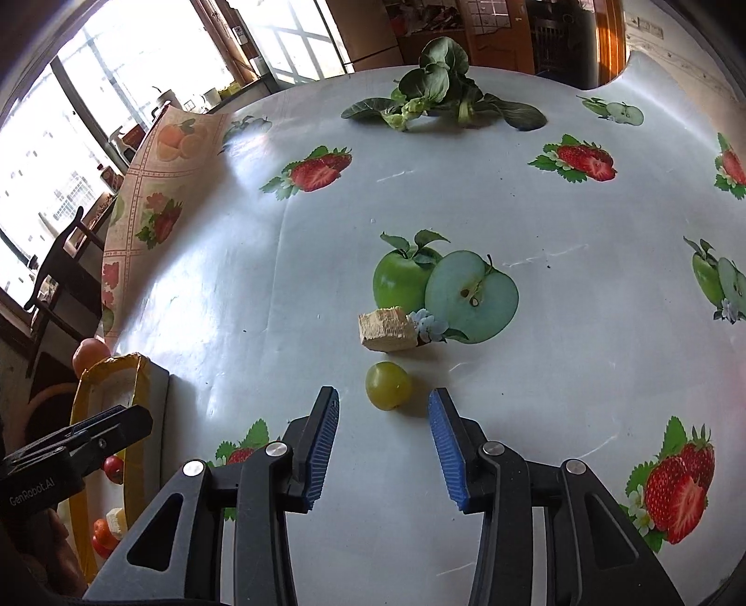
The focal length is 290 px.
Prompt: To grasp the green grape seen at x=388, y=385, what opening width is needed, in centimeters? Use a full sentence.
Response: The width of the green grape seen at x=388, y=385 is 2.5 centimeters.

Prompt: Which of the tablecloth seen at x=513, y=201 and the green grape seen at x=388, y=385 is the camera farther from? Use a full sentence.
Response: Depth comparison of the tablecloth seen at x=513, y=201 and the green grape seen at x=388, y=385: the farther is the tablecloth.

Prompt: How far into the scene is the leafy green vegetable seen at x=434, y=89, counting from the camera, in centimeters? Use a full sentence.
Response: The leafy green vegetable seen at x=434, y=89 sits 23.1 centimeters from the camera.

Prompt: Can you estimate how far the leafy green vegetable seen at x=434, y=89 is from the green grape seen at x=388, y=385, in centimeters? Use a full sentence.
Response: The vector from the green grape seen at x=388, y=385 to the leafy green vegetable seen at x=434, y=89 has a length of 30.1 centimeters.

